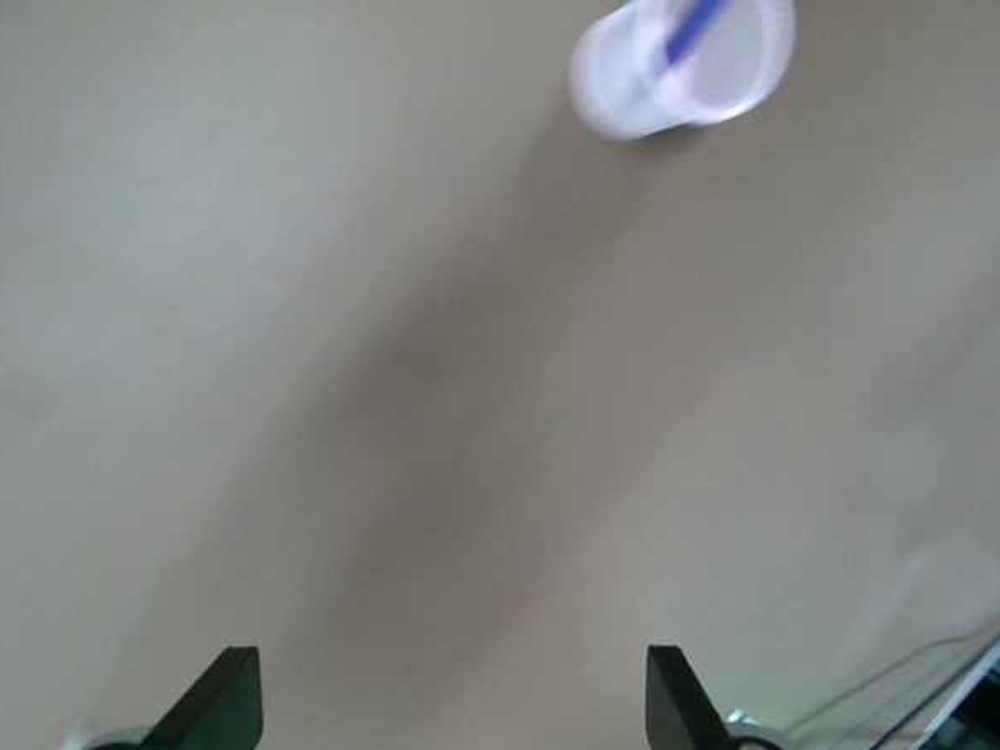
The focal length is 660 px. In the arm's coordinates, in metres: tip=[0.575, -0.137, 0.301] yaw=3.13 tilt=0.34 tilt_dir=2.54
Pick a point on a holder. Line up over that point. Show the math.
Holder: pixel (627, 102)
Going straight down, the gripper lands at: (353, 387)
Offset right in the image ≈ 0.181 m
Offset up in the image ≈ 0.179 m
Image right, in the arm's axes = (cos(yaw), sin(yaw)) = (cos(3.13), sin(3.13)) = (-1.000, 0.012)
Image up, in the arm's axes = (-sin(yaw), cos(yaw)) = (-0.012, -1.000)
Move = offset right * image right + offset up * image up = 0.181 * (-1.000, 0.012) + 0.179 * (-0.012, -1.000) = (-0.183, -0.177) m
Goal = tip + move = (0.575, -0.137) + (-0.183, -0.177) = (0.392, -0.314) m
Distance to move = sqrt((-0.183)^2 + (-0.177)^2) = 0.255 m
Lined up to begin with (within 0.02 m)? 0.255 >= 0.02, so no
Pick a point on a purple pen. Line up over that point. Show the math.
Purple pen: pixel (693, 26)
Going straight down, the gripper lands at: (353, 387)
Offset right in the image ≈ 0.199 m
Offset up in the image ≈ 0.212 m
Image right, in the arm's axes = (cos(yaw), sin(yaw)) = (cos(3.13), sin(3.13)) = (-1.000, 0.012)
Image up, in the arm's axes = (-sin(yaw), cos(yaw)) = (-0.012, -1.000)
Move = offset right * image right + offset up * image up = 0.199 * (-1.000, 0.012) + 0.212 * (-0.012, -1.000) = (-0.202, -0.210) m
Goal = tip + move = (0.575, -0.137) + (-0.202, -0.210) = (0.373, -0.347) m
Distance to move = sqrt((-0.202)^2 + (-0.210)^2) = 0.291 m
Lined up to begin with (within 0.02 m)? 0.291 >= 0.02, so no
